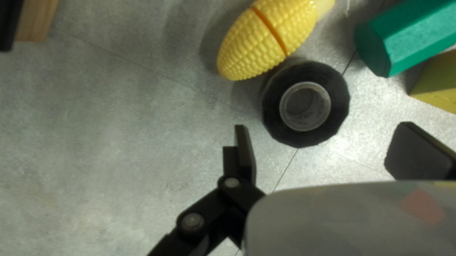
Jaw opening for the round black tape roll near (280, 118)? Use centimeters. 5.3 centimeters.
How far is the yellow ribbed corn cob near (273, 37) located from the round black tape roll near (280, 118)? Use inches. 1.9 inches.
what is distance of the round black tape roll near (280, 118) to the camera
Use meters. 0.163 meters.
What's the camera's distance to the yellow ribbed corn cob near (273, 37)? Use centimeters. 14.2 centimeters.
